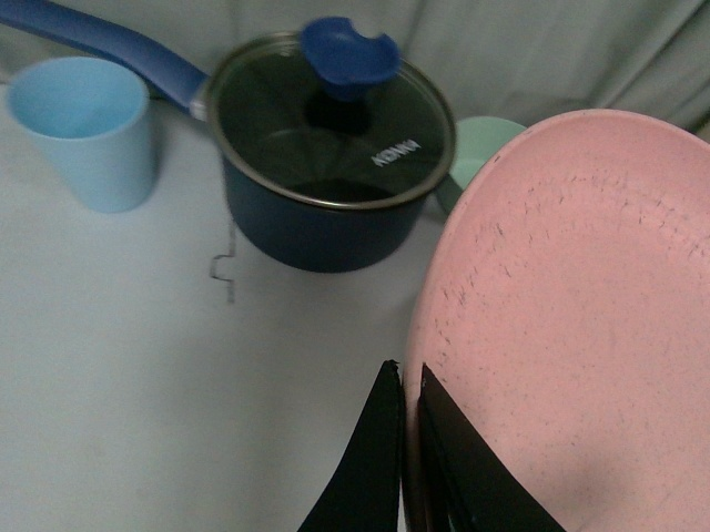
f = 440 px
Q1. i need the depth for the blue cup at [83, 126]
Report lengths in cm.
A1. 30.6 cm

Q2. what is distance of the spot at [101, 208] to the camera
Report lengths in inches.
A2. 12.6 in

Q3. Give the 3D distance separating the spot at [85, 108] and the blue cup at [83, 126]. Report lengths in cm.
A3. 1.3 cm

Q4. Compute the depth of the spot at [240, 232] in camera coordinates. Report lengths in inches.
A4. 13.5 in

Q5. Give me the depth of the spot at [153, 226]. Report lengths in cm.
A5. 33.0 cm

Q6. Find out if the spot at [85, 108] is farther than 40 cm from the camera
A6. nope

